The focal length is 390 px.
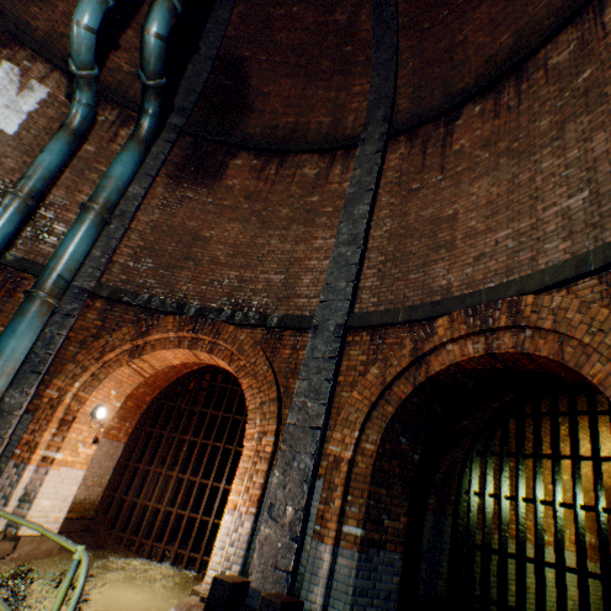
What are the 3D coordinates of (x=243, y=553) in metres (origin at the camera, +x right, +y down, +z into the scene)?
(-0.89, 3.61, 5.76)

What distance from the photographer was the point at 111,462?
9.63 metres

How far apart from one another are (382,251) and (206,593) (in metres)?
6.18

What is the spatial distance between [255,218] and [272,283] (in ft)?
6.54

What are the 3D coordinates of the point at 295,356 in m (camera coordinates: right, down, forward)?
(-0.17, 0.95, 7.28)

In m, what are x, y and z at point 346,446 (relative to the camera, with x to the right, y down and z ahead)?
(0.62, 2.07, 5.71)

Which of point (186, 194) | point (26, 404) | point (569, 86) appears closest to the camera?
point (569, 86)

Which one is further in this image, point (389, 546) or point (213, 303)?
point (213, 303)

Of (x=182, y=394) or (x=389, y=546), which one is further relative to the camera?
(x=182, y=394)

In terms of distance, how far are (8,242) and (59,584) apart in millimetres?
6234

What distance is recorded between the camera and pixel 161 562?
8813 mm

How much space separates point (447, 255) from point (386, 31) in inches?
289

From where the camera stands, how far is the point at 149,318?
8413mm

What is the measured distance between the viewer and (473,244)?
237 inches

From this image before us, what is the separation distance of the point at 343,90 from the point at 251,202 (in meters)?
4.14

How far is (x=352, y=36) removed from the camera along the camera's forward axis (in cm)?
1086

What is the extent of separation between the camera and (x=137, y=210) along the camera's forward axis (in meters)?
9.42

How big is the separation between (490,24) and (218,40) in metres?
7.26

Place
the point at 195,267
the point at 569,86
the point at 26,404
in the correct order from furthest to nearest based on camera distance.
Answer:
1. the point at 195,267
2. the point at 26,404
3. the point at 569,86

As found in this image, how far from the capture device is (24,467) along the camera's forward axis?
6.98 metres

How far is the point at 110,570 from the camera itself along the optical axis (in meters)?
7.79

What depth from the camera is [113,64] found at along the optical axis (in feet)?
35.0

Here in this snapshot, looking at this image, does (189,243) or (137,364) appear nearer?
(137,364)
